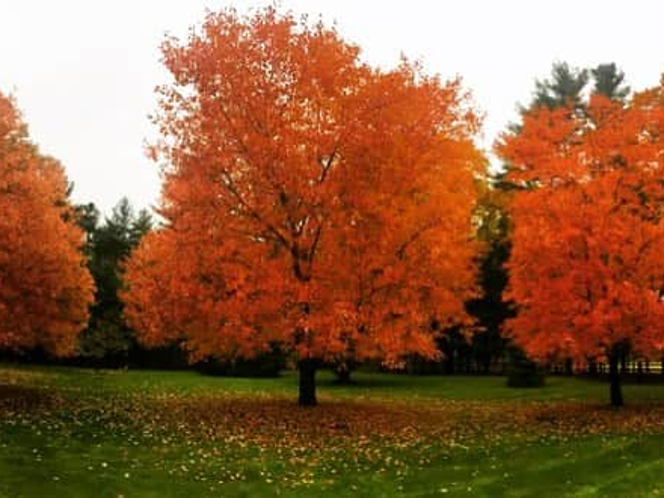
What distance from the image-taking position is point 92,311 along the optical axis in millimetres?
65273

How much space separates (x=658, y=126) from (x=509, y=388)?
1763 centimetres

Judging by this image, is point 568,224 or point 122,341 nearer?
point 568,224

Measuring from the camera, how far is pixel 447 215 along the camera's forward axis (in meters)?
27.3

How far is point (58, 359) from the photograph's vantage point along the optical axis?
64.1 m

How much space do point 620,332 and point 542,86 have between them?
135 ft

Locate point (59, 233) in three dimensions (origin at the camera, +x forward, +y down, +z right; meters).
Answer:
(27.20, -0.60, -10.28)

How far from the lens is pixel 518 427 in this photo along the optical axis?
78.3ft

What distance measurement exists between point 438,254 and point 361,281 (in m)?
3.47

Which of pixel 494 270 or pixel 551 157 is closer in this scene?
pixel 551 157

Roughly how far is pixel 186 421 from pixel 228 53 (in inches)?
483

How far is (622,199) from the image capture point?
27.0 m

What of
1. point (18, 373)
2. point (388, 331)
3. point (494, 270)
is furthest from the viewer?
point (494, 270)

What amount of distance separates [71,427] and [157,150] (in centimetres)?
971

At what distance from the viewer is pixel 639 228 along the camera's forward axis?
25.3 m

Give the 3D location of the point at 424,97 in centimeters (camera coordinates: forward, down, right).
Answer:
(2569, -526, 321)

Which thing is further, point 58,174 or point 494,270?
point 494,270

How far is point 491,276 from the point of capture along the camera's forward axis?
53088 mm

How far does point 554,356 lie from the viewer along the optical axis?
31301 mm

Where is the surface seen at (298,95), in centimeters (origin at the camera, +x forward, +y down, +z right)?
(2472, -516, -115)

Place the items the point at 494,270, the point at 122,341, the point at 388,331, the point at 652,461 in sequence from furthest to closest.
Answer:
the point at 122,341, the point at 494,270, the point at 388,331, the point at 652,461

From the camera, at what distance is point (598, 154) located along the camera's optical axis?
26.9 metres

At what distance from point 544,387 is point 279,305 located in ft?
76.0
